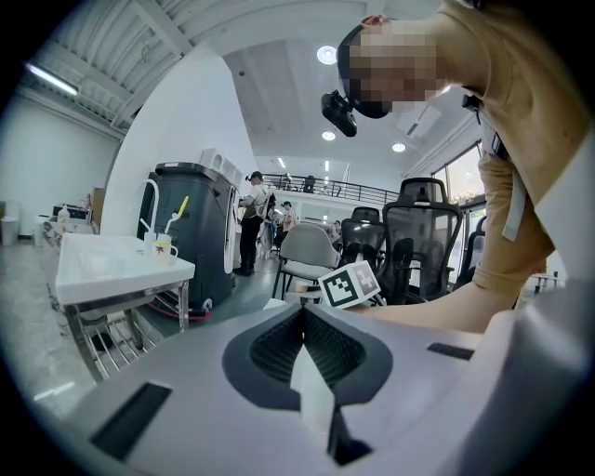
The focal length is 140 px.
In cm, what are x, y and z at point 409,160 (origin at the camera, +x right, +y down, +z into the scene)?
(487.8, -334.6, 474.9)

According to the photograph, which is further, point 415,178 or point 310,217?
point 310,217

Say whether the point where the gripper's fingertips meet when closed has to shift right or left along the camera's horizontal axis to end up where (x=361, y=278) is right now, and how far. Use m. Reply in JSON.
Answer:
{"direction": "right", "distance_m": 0.097}

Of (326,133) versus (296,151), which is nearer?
(326,133)

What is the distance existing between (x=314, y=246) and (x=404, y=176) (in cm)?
709.5

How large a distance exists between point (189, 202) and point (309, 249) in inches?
34.03

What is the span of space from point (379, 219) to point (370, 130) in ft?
16.985

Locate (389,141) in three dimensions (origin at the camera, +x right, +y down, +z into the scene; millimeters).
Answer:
(3617, -3787, 4386)

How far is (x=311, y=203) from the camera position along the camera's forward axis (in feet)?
19.588

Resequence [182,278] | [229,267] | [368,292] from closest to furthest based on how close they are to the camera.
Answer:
[368,292] < [182,278] < [229,267]

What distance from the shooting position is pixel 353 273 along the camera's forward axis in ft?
0.706

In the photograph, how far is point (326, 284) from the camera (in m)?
0.237

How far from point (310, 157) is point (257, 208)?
5.614 meters

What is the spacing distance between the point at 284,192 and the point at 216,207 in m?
5.462

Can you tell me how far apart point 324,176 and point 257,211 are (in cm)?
584.8

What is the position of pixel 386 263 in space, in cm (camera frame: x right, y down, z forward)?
(63.5, 19.9, 90.7)

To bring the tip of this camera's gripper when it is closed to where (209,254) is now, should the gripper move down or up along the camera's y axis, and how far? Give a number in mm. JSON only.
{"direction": "down", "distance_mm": 76}

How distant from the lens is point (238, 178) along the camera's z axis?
8.992 ft

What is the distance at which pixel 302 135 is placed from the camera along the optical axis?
5449 millimetres

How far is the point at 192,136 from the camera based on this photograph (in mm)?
1563

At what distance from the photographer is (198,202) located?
0.774m

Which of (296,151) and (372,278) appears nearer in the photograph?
(372,278)

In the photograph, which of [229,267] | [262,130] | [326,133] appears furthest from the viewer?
[262,130]

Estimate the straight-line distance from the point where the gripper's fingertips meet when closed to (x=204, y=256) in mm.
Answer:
982

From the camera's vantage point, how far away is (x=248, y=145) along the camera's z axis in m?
3.092

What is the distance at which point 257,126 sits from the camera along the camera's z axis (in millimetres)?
5375

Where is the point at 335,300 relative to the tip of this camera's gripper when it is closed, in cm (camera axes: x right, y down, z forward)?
(5.4, 5.7, 11.1)
